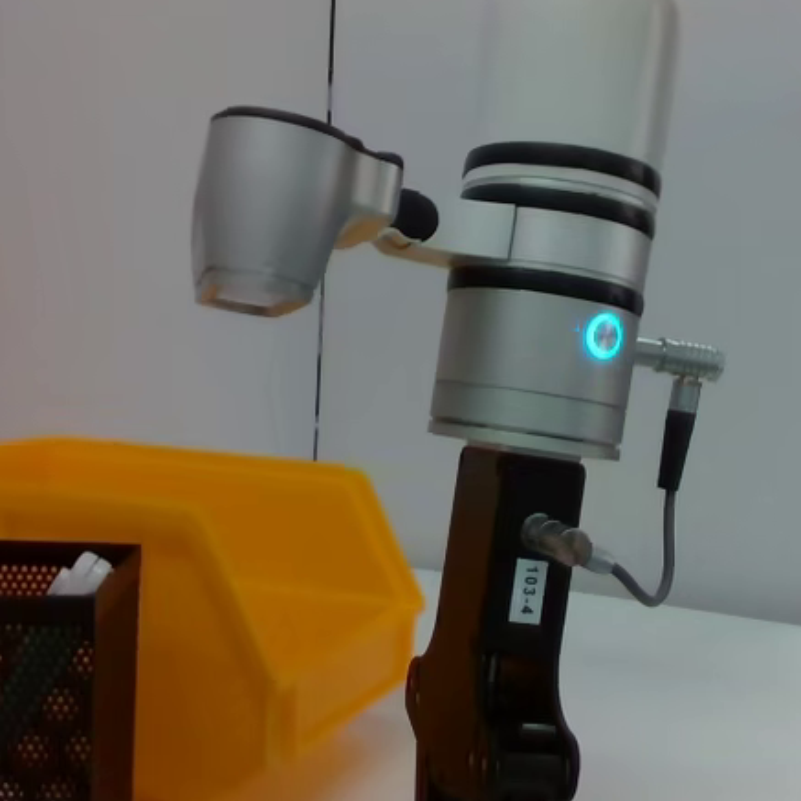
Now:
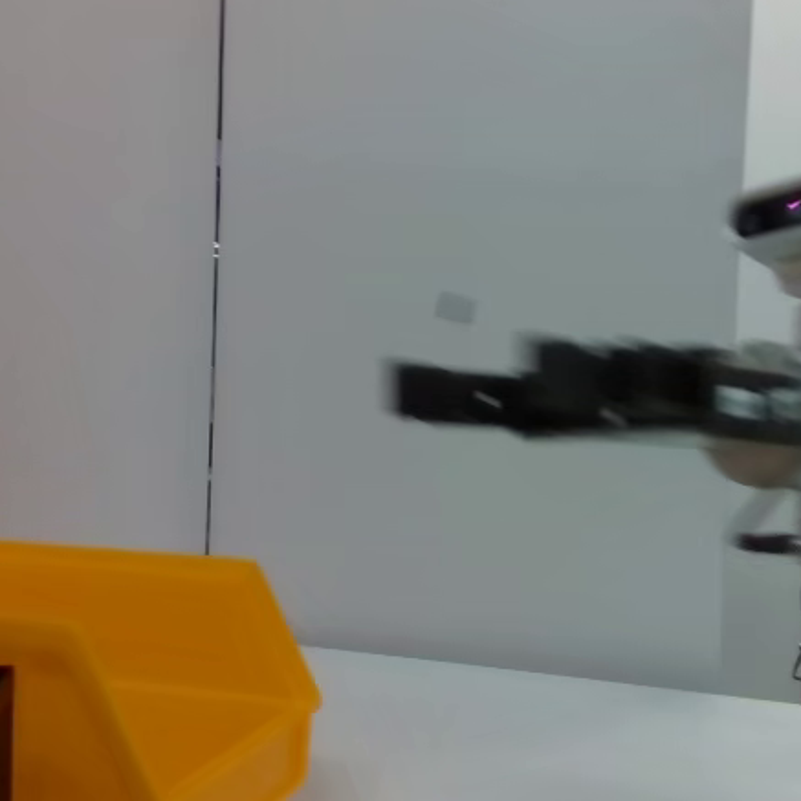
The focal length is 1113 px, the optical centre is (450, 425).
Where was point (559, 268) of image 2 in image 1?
[671, 194]
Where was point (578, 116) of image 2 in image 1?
[696, 36]
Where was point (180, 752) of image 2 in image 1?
[290, 644]
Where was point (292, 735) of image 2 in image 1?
[396, 633]
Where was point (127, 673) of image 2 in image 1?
[241, 570]
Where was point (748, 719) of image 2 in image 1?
out of view
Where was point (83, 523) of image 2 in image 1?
[199, 437]
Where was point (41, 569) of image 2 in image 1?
[162, 469]
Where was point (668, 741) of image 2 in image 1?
[766, 666]
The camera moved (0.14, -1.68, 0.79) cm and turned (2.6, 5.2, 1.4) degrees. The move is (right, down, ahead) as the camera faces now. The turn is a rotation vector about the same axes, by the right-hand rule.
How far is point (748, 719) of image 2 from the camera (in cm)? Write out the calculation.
In image 1: out of view, so can't triangulate
Estimated depth ≈ 69.6 cm
